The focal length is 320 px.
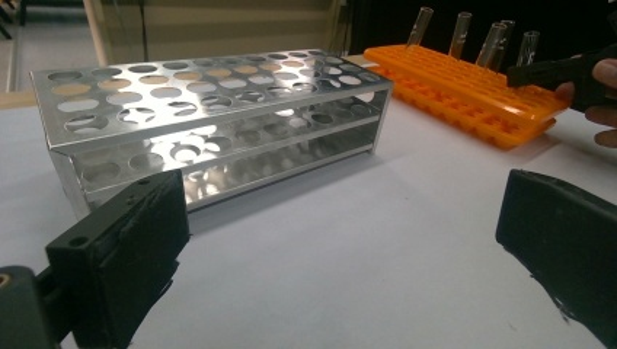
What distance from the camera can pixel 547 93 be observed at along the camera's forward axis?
38.6 cm

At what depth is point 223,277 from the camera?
18.1cm

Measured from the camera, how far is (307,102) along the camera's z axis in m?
0.224

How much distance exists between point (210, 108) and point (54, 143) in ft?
0.257

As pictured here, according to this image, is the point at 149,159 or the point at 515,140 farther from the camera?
the point at 515,140

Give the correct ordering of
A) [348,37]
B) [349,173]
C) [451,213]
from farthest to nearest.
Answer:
[348,37] > [349,173] > [451,213]

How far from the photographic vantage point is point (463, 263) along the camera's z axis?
210 mm

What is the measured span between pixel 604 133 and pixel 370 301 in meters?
0.373

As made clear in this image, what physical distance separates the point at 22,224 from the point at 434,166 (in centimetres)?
32.6

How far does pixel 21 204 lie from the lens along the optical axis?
0.689ft

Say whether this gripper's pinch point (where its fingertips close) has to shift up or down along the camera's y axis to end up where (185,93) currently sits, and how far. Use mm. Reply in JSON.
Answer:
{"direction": "up", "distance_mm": 54}

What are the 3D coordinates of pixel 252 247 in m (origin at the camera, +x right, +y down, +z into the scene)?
(-0.035, 0.046, 0.200)

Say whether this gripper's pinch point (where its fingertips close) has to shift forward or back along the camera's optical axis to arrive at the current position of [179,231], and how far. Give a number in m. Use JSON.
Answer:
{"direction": "back", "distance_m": 0.028}

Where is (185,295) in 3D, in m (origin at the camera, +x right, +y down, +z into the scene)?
(-0.066, 0.065, 0.168)

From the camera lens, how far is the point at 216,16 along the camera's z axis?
1.476 metres

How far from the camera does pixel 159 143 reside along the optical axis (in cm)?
19.2

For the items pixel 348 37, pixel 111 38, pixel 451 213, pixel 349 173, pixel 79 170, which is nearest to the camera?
pixel 79 170

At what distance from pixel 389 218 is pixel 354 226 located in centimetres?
3.1

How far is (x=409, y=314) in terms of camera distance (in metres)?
0.175

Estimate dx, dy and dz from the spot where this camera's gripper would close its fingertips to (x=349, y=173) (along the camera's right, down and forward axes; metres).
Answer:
(0.027, -0.003, 0.170)

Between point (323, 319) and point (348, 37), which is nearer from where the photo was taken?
point (323, 319)

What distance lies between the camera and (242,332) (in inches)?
6.14

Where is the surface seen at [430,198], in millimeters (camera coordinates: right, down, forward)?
(103, 20, 266)

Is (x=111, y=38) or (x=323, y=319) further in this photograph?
(x=111, y=38)

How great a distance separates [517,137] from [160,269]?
0.373 m

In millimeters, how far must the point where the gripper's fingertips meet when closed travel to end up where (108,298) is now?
74

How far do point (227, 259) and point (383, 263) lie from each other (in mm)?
98
